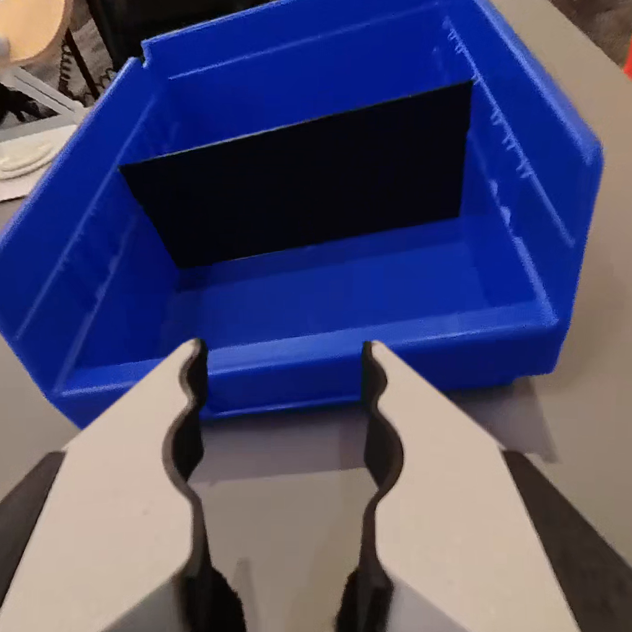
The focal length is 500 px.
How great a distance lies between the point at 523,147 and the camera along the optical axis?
20.8 centimetres

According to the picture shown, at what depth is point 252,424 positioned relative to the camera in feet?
0.77

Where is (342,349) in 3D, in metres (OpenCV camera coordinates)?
(0.009, 0.015, 0.186)

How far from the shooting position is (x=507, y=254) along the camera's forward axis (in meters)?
0.23

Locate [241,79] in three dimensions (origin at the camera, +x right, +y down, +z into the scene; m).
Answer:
(-0.056, -0.164, 0.394)

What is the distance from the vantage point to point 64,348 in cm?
21.6

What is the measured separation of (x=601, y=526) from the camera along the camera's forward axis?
0.17 meters

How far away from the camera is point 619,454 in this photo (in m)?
0.19

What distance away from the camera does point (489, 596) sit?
0.207 feet

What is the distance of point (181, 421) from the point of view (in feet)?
0.32

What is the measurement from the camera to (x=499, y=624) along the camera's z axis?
60mm

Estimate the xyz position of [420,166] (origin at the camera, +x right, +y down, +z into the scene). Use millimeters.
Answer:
(56, -77, 298)
